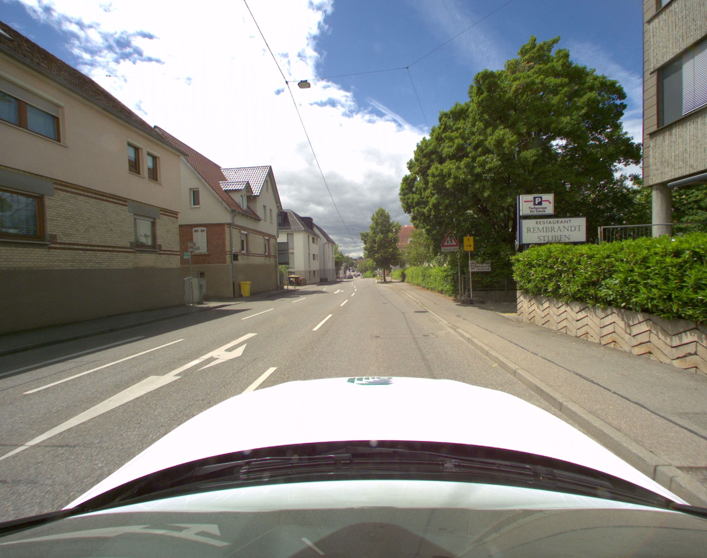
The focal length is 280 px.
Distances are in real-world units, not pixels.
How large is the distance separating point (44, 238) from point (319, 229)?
50.3 meters

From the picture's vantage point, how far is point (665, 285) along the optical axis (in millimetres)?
3537

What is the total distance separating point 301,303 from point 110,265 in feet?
25.9

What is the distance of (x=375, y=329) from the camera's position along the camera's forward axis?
7515mm

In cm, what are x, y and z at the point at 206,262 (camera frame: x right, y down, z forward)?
(-1000, -115, 1958)

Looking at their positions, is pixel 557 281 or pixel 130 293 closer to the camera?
pixel 557 281

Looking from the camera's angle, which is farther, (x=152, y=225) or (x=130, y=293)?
(x=152, y=225)

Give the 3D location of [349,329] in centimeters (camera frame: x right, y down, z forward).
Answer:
(-8, 136, 769)

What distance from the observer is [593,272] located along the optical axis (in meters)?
4.85

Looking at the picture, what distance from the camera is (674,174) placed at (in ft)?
21.7

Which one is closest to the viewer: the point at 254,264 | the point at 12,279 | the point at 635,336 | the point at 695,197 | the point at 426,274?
the point at 635,336

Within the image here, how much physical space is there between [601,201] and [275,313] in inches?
592

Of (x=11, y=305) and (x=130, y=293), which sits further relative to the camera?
(x=130, y=293)

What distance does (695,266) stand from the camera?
10.6ft

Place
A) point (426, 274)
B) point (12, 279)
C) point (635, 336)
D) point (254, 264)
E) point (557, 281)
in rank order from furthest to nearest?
1. point (254, 264)
2. point (426, 274)
3. point (12, 279)
4. point (557, 281)
5. point (635, 336)

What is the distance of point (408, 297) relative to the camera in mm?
16644

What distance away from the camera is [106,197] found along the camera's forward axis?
35.2 ft

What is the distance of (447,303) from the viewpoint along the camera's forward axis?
1219cm

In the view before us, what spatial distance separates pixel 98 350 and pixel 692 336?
1026 cm

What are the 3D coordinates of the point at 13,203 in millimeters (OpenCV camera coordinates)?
(-9773, -2157, 8436)

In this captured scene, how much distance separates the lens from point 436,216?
1135cm

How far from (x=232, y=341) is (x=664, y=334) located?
7631 mm

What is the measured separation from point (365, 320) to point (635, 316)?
6.34m
